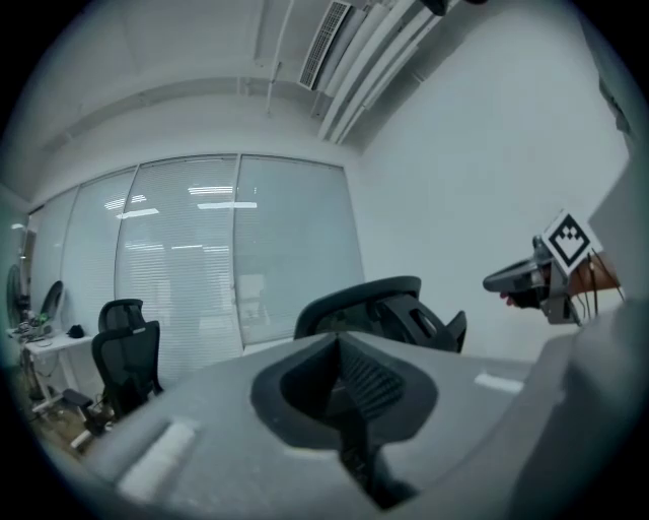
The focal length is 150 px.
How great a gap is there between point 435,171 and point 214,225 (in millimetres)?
1700

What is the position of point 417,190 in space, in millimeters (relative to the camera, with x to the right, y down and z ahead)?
(706, -562, 1094)

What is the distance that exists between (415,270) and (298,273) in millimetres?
954

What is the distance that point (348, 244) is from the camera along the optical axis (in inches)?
54.79

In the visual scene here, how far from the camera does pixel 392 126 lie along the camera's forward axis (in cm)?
118.1

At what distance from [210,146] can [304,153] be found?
36.47 inches

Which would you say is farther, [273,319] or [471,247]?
[273,319]

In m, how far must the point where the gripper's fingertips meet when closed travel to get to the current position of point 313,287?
1.109

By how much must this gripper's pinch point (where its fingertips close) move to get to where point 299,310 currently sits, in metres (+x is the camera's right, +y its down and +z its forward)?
(-0.244, 0.336, 1.010)

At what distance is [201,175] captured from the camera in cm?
96.9

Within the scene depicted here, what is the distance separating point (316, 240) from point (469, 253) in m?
1.120

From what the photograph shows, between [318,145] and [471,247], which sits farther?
[318,145]

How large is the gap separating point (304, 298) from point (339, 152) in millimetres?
1607

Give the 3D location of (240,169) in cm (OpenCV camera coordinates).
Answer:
(-78.6, -78.9, 111.7)

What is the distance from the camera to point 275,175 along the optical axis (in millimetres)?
1234

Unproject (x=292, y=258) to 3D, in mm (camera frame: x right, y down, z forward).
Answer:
(-297, -5, 1172)

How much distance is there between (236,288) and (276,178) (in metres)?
0.984

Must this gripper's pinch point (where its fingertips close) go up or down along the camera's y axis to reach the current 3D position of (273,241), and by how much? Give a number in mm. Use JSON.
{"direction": "up", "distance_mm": 192}

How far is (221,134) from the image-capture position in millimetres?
1066

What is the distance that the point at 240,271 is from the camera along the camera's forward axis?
100.4 centimetres

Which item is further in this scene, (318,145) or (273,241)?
(318,145)

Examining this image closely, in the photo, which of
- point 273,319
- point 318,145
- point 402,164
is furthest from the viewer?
point 318,145

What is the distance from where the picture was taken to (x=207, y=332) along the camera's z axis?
83.6cm

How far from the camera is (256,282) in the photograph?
40.71 inches

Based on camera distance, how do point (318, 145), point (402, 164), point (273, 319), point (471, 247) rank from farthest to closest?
point (318, 145) → point (402, 164) → point (273, 319) → point (471, 247)

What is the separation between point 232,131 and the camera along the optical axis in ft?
3.657

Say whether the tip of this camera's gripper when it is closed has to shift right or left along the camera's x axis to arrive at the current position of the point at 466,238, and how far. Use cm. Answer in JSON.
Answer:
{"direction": "right", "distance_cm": 86.4}
